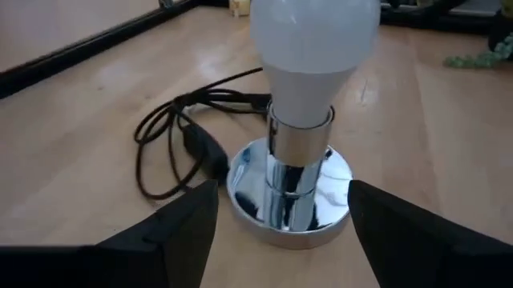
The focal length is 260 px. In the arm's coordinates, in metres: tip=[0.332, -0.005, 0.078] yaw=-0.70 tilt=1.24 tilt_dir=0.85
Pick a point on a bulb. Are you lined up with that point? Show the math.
Bulb: pixel (313, 34)
Going straight down, the gripper lands at: (267, 277)
Offset right in the image ≈ 0.007 m
Offset up in the image ≈ 0.026 m
Image right, in the arm's axes = (cos(yaw), sin(yaw)) = (cos(-0.70), sin(-0.70)) = (0.765, -0.644)
Image up, in the arm's axes = (-sin(yaw), cos(yaw)) = (0.644, 0.765)
Move = offset right · image right + offset up · image up = 0.007 · (0.765, -0.644) + 0.026 · (0.644, 0.765) = (0.022, 0.015) m
Target = tip + move = (0.332, -0.005) + (0.022, 0.015) = (0.354, 0.010) m
Length of the move = √(0.022² + 0.015²) = 0.027 m
Lined up (within 0.02 m)? 0.027 ≥ 0.02, so no
